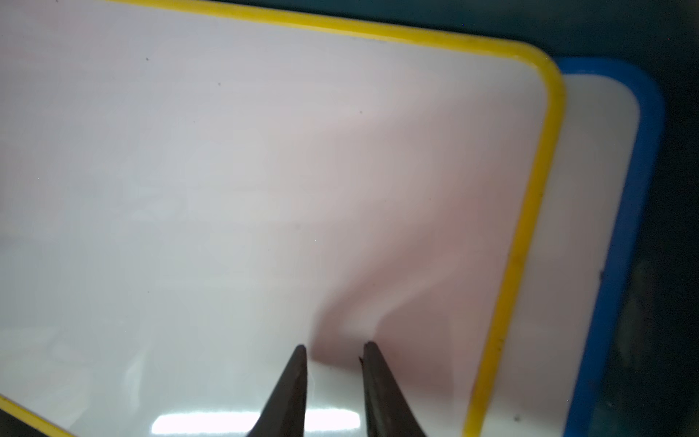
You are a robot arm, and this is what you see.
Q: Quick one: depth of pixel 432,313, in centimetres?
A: I'd estimate 9.5 cm.
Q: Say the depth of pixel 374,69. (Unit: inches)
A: Somewhere near 3.7 in.
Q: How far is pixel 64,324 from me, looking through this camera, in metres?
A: It's 0.122 m away.
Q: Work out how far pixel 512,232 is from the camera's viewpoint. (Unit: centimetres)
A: Estimated at 8.9 cm.
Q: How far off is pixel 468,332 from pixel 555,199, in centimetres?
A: It's about 5.5 cm.
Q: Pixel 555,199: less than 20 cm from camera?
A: yes
